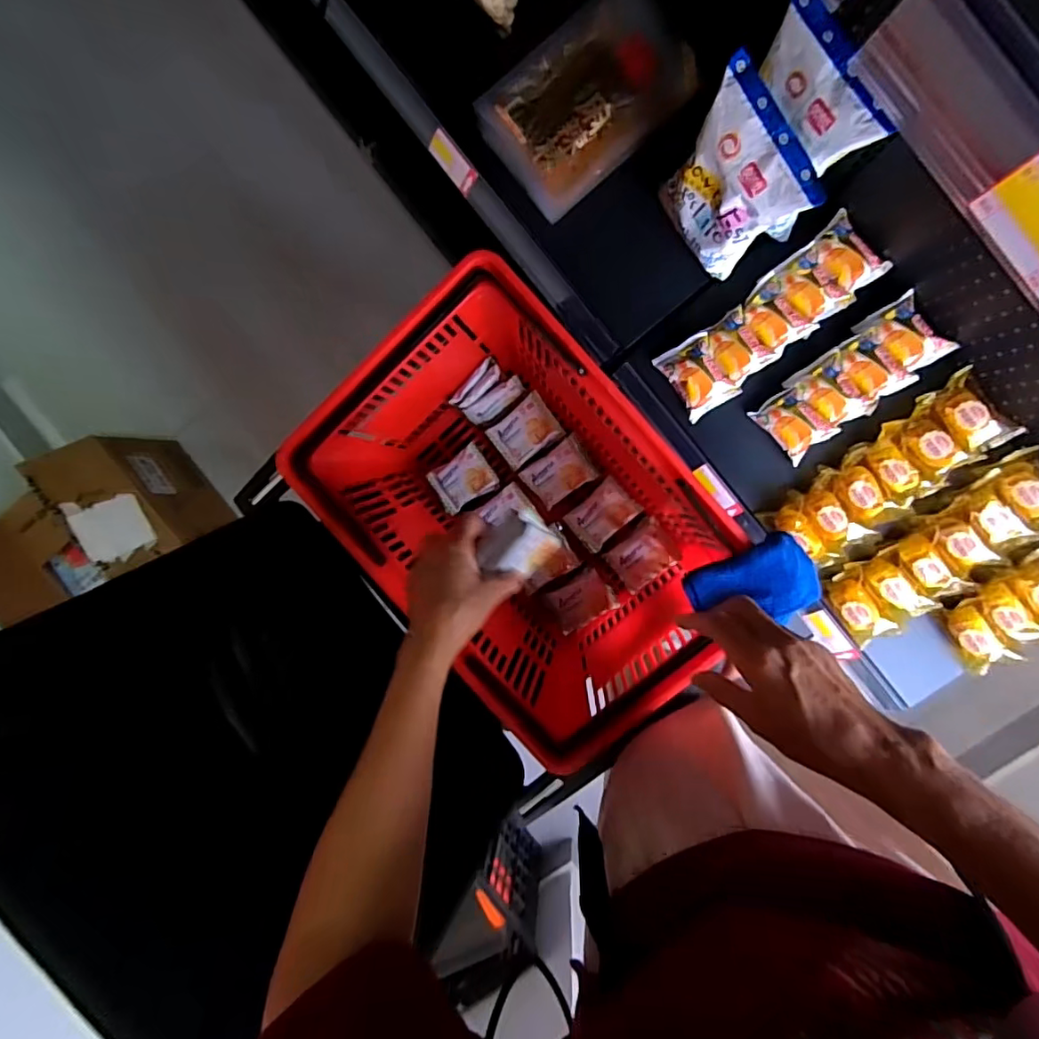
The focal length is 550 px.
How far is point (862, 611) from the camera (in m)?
0.81
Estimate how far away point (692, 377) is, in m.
0.80
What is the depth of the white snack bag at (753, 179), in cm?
69.9
